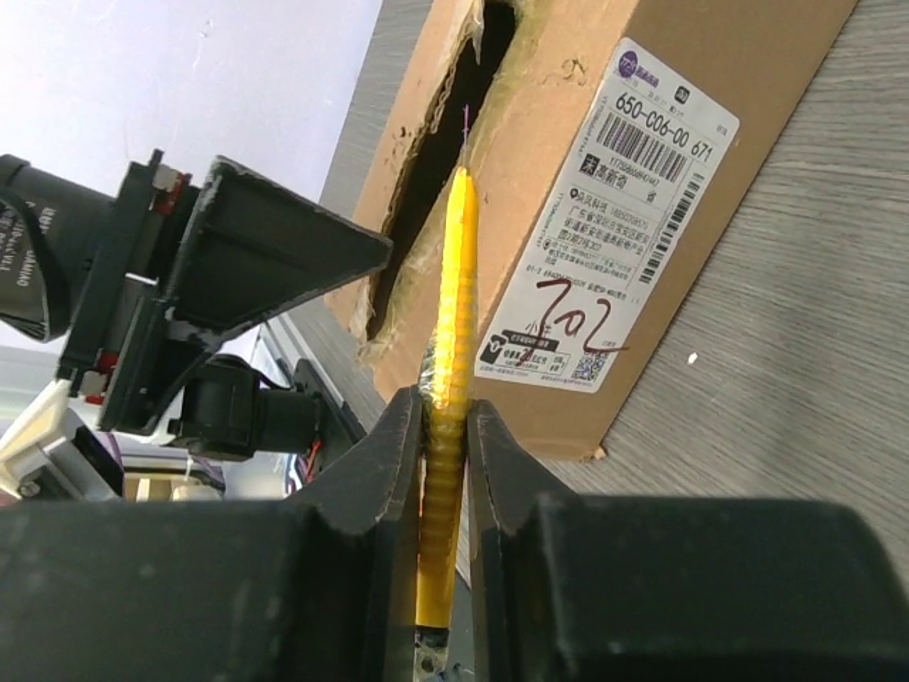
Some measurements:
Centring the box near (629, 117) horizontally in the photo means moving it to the left.
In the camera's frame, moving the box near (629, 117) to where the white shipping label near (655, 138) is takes 13 mm right, 4 mm down and 10 mm forward.
